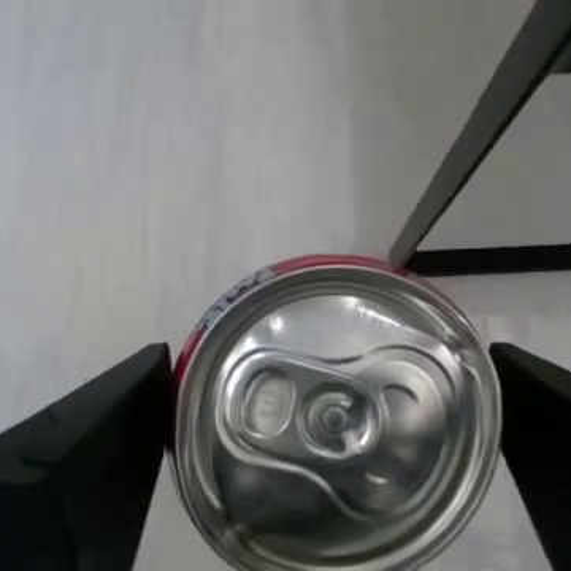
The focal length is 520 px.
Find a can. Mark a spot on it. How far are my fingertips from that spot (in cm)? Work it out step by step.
Where the fingertips would meet: at (337, 373), depth ≈ 10.9 cm
Can: at (338, 410), depth ≈ 8.5 cm
Forward = object depth - fingertip depth = 8.5 - 10.9 = -2.4 cm
Right of the fingertips ≈ -0.2 cm
Down from the fingertips ≈ 0.2 cm
Distance = √(forward² + right² + down²) = √((-2.4)² + (-0.2)² + 0.2²) = 2.4 cm
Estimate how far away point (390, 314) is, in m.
0.089
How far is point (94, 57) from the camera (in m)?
0.236
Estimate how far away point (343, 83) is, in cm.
22.9
